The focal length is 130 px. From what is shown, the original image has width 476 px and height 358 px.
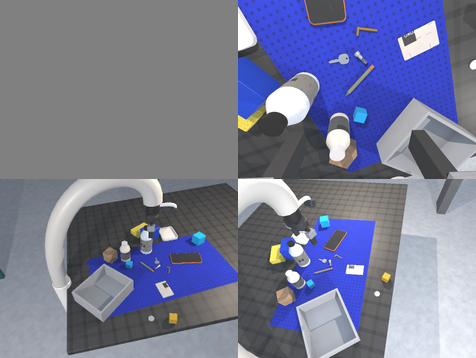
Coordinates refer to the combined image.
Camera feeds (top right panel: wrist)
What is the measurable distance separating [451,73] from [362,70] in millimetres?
229

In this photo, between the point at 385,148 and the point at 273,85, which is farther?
the point at 385,148

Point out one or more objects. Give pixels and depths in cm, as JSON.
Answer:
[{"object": "bottle", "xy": [289, 104], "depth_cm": 18.5}, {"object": "pen", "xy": [360, 80], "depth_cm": 30.4}, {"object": "hex key", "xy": [364, 29], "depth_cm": 26.7}, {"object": "bolt", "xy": [360, 57], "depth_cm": 28.2}, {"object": "card", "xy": [419, 40], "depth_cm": 28.9}, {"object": "block", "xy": [360, 115], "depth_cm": 31.7}]

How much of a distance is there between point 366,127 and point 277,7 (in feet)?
1.12

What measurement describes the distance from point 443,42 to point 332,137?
32.6 cm

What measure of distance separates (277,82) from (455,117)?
1.619ft

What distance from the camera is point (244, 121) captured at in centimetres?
29.2

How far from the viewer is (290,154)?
0.08m

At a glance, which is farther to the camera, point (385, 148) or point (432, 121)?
point (432, 121)

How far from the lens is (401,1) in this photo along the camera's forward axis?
258mm

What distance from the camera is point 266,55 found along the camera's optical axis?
0.28 m

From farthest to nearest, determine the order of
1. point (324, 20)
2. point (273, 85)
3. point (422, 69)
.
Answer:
point (422, 69) → point (273, 85) → point (324, 20)

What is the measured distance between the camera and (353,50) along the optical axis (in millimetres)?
285

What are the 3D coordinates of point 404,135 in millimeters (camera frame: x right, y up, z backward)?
(114, -111, -309)

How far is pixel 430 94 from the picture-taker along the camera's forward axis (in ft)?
1.13

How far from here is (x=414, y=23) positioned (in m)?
0.28

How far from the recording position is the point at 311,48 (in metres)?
0.28

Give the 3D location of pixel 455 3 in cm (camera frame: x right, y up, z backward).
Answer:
(20.6, 17.9, -26.8)
